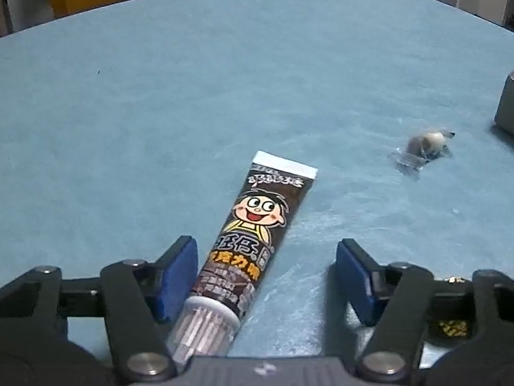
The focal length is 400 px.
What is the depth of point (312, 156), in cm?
22.4
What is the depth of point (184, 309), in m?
0.123
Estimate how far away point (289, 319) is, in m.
0.143
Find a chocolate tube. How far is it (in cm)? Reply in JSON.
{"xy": [219, 302], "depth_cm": 12.5}
